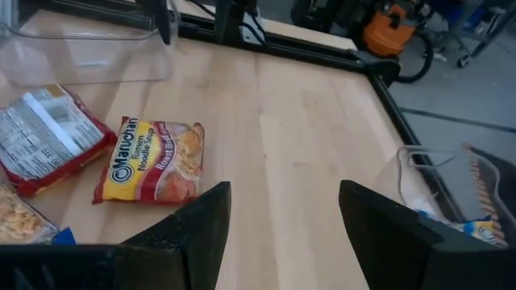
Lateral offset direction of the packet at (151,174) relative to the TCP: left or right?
left

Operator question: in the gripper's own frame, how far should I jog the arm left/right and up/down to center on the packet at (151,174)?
left 5.2 inches, down 3.0 inches

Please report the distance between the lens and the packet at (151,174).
around 11.4 inches

